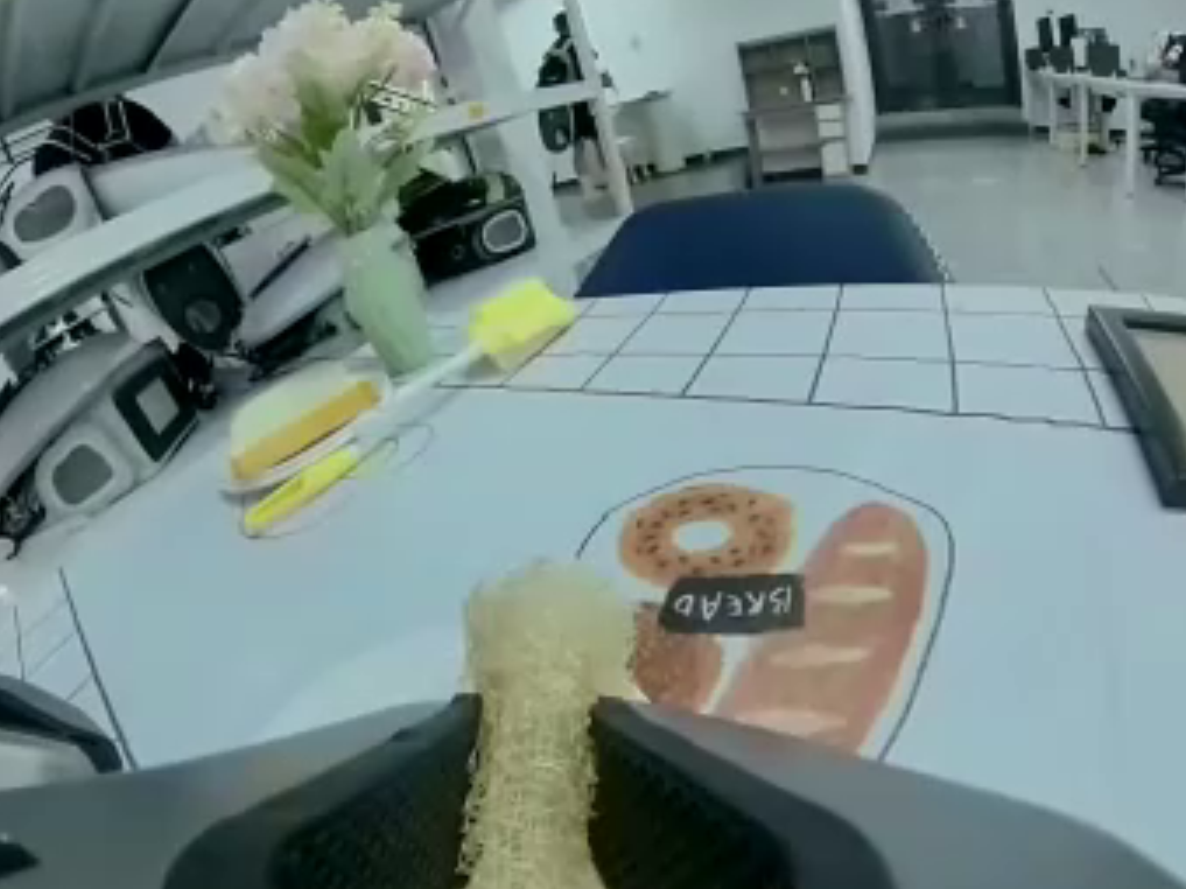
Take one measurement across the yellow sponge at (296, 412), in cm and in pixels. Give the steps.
Actual size ≈ 10.4 cm
Endpoints: (231, 451), (361, 375)
Apparent size = √((361 - 231)² + (451 - 375)²) = 151 px
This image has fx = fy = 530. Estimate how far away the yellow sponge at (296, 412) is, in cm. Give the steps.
Depth = focal length · actual size / apparent size = 530 · 10.4 / 151 = 36.5 cm
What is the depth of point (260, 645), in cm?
21.8
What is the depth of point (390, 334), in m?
0.436
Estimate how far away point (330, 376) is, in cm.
38.9
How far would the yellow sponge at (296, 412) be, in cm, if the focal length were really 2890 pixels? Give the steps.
Depth = focal length · actual size / apparent size = 2890 · 10.4 / 151 = 199.0 cm
